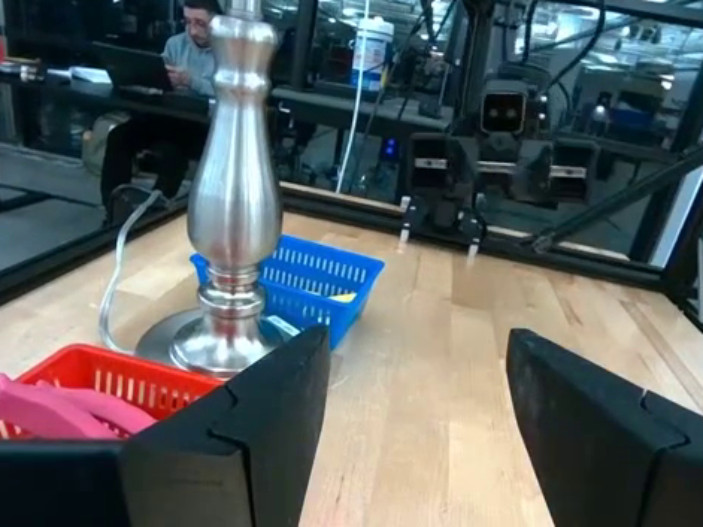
Before grasping the orange basket at (x=160, y=387), what lateral and vertical alignment move is needed?
Just 5.2 inches to the left and 4.2 inches down.
Find the distance between the orange basket at (x=160, y=387) and the camera.
Around 11.0 inches.
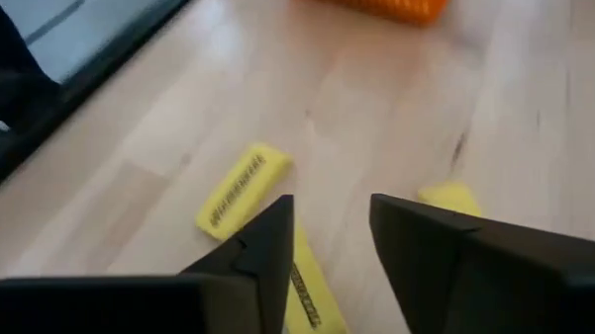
Find the distance between the yellow eraser at (x=261, y=166) and the camera.
Around 6.6 inches.
